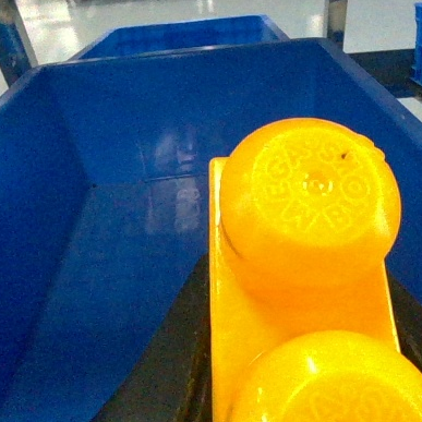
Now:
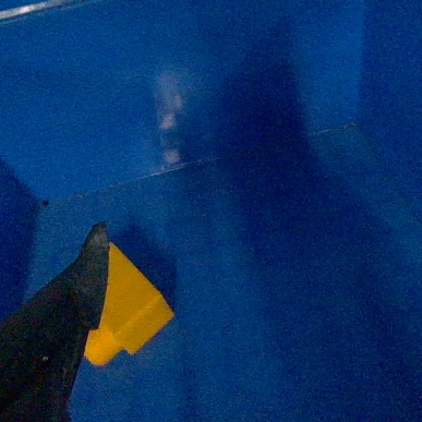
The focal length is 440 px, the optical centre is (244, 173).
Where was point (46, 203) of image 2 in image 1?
[94, 186]
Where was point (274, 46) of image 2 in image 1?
[258, 100]
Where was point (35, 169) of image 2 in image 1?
[94, 160]
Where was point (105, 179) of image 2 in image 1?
[137, 176]
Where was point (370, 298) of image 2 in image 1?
hidden
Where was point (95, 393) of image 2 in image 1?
[113, 280]
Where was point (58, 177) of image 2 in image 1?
[107, 168]
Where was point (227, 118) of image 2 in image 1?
[224, 144]
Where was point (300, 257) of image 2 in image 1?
hidden
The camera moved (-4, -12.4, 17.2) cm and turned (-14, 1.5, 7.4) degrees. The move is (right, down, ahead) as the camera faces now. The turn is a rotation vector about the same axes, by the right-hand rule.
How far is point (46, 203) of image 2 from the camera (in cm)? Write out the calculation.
In image 1: (94, 186)
Lens distortion: small
Corrected for the turn = (94, 186) rotated by (14, -1.5, -7.4) degrees = (74, 98)
Disparity in y = 98 - 203 = -105 px
Pixels from centre = 98 - 173 = -75 px
Depth = (focal length * move down - pixels from centre * move ahead) / disparity = (440 * (-12.4) - (-75) * 17.2) / (-105) = (-5456 - (-1290)) / (-105) = -4166 / (-105) = 39.7 cm
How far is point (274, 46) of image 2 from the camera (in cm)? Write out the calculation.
In image 1: (258, 100)
Lens distortion: small
Corrected for the turn = (258, 100) rotated by (14, -1.5, -7.4) degrees = (230, -18)
Disparity in y = -18 - 46 = -64 px
Pixels from centre = -18 - 173 = -191 px
Depth = (focal length * move down - pixels from centre * move ahead) / disparity = (440 * (-12.4) - (-191) * 17.2) / (-64) = (-5456 - (-3285.2)) / (-64) = -2170.8 / (-64) = 33.9 cm
